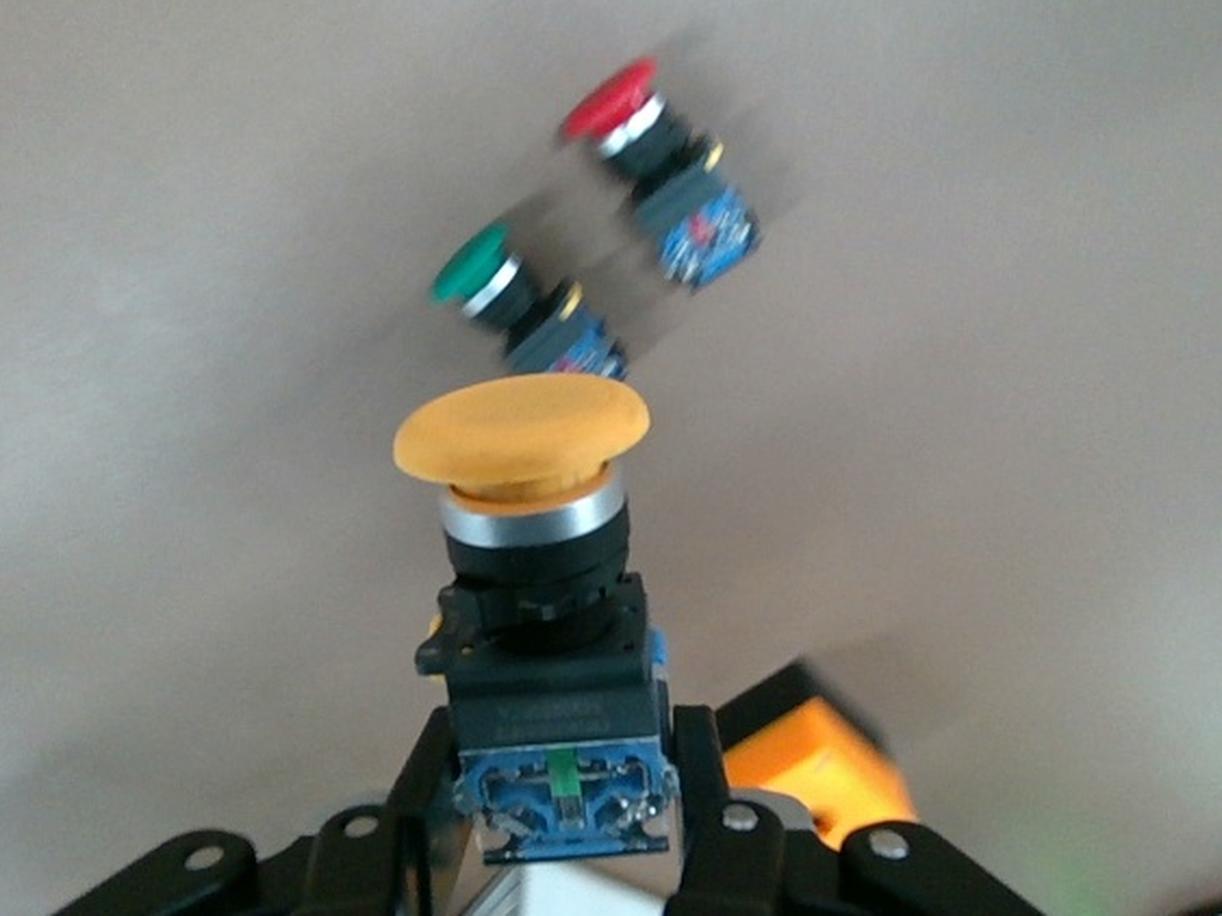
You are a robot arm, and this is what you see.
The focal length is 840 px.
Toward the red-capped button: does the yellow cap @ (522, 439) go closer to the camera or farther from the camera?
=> farther
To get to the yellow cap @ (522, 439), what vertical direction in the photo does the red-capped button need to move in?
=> down
